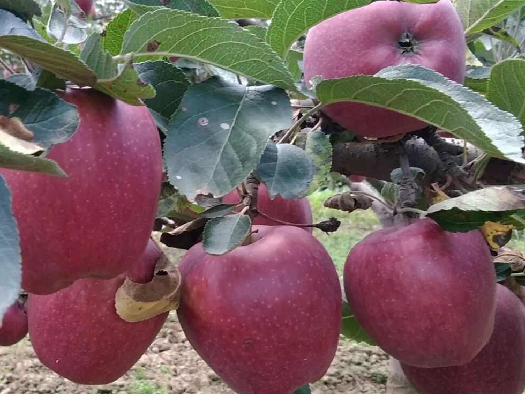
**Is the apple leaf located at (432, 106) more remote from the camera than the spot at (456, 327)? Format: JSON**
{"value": false}

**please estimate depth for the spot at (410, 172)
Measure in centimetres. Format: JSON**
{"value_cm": 47.2}

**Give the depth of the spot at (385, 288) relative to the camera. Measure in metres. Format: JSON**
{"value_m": 0.481}

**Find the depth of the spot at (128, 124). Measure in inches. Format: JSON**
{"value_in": 15.0}

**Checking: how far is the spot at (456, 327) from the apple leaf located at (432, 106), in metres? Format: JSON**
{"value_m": 0.137}

